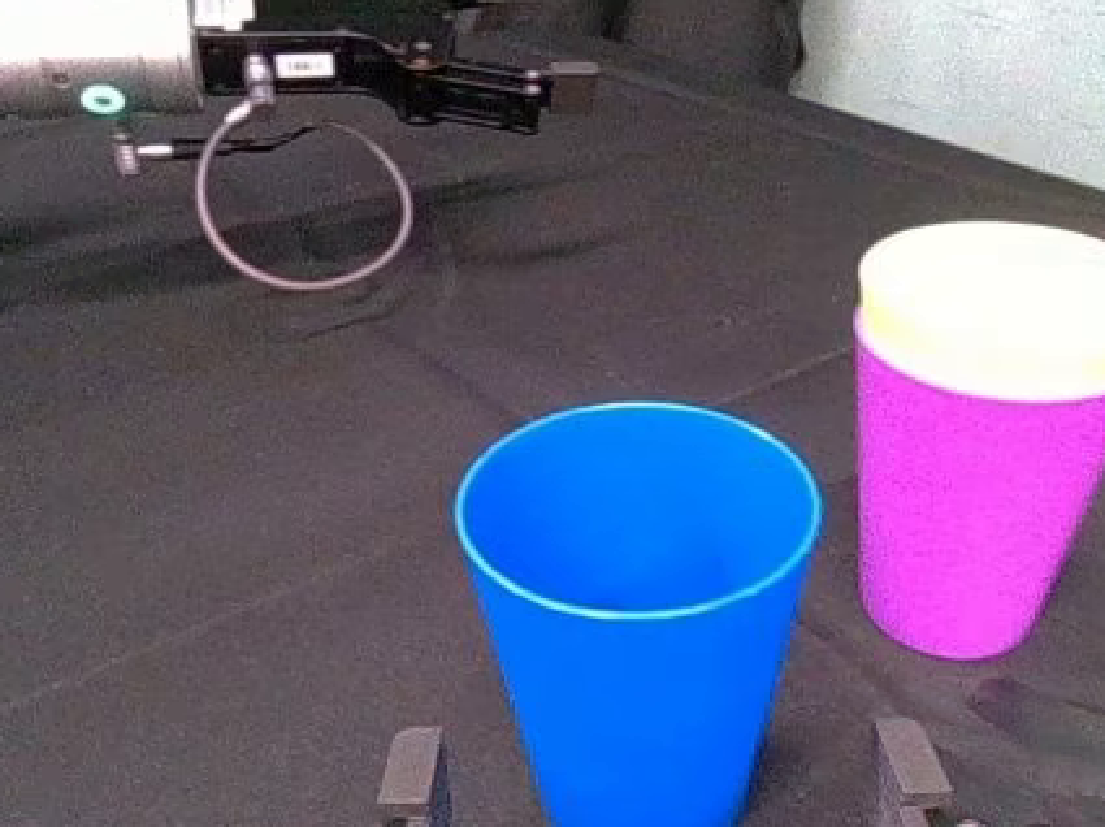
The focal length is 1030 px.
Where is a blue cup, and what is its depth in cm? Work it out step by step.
Location: (638, 537)
Edges: (604, 407), (735, 821)
Size in pixels = sqrt((735 - 604)**2 + (821 - 407)**2) = 434 px
Real size ~ 8.9 cm
Depth = focal length * real size / size in pixels = 1030 * 8.9 / 434 = 21.1 cm
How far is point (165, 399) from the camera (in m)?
0.381
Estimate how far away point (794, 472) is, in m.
0.186
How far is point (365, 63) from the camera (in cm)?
38.8
